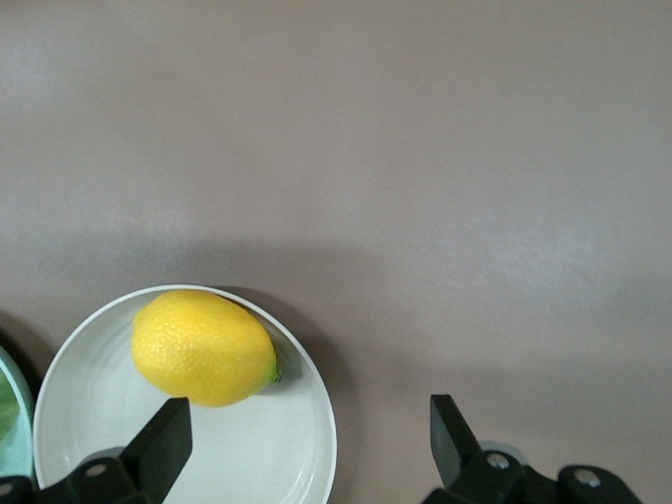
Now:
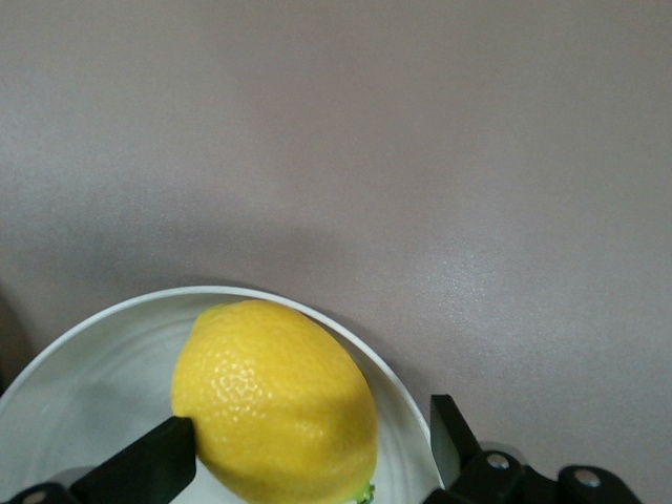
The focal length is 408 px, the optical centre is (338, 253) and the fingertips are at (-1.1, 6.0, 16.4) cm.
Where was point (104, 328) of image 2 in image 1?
[95, 326]
